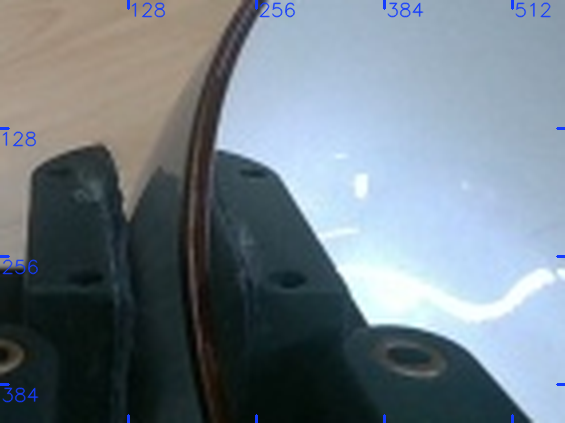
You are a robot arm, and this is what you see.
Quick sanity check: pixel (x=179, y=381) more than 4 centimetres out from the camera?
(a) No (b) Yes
(b)
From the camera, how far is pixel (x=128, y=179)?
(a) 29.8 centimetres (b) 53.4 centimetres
(a)
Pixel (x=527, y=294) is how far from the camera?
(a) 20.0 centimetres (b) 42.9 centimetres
(a)
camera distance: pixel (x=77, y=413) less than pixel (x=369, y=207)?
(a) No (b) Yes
(b)
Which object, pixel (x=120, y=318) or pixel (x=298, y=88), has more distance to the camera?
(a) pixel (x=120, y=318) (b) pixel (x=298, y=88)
(b)
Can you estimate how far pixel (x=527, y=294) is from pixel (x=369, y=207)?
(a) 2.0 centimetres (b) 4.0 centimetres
(b)
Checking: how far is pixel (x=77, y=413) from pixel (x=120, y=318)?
1.0 centimetres
